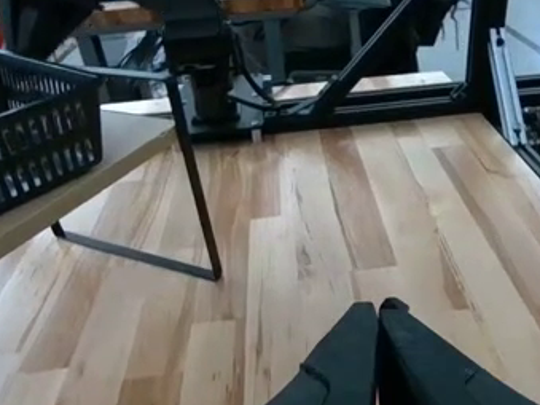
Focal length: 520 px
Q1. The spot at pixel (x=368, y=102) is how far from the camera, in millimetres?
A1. 728 millimetres.

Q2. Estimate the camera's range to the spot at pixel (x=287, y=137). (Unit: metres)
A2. 0.698 metres.

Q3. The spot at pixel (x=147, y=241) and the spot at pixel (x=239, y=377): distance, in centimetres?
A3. 20.9 centimetres.

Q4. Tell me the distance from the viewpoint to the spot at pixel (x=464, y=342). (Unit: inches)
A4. 14.1 inches.

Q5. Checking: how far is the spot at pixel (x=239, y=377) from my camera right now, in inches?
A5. 14.4 inches.

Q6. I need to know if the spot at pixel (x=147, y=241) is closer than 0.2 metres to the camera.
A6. No.

